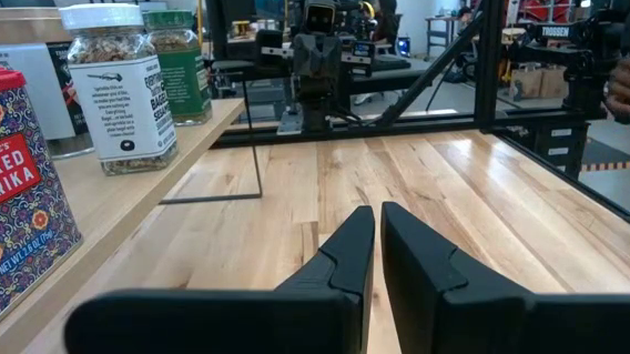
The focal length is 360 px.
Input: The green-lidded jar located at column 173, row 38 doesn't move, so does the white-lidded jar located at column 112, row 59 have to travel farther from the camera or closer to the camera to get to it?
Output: farther
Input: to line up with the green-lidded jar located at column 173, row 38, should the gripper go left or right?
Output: left
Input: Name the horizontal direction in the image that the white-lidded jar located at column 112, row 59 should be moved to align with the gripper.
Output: right
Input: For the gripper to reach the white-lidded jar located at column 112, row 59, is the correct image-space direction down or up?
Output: up
